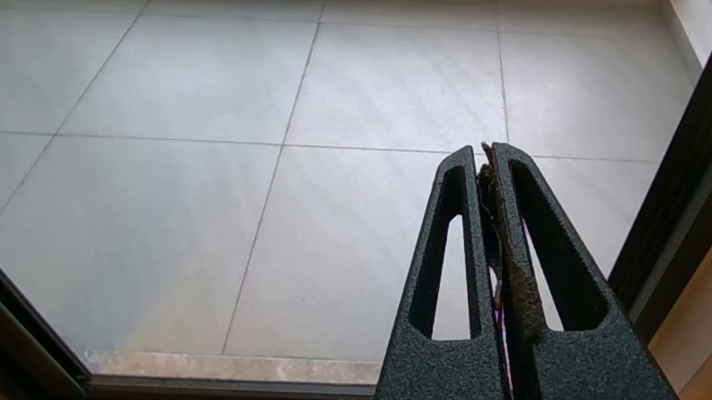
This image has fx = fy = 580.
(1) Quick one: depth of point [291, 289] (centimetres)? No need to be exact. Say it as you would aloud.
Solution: one hundred twenty-six centimetres
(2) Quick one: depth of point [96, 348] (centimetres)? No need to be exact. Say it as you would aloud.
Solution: one hundred twenty-one centimetres
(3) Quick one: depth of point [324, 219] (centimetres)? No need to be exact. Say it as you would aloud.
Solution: one hundred thirty-seven centimetres
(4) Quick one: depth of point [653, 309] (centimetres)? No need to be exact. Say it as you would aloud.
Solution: sixty-five centimetres
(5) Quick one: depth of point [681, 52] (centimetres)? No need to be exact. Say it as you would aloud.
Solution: one hundred sixty-nine centimetres
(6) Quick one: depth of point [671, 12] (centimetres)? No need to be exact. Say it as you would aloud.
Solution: one hundred eighty centimetres
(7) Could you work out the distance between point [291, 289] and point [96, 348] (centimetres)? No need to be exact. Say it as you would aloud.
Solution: thirty-eight centimetres
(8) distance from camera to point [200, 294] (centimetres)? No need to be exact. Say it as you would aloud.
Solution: one hundred twenty-seven centimetres
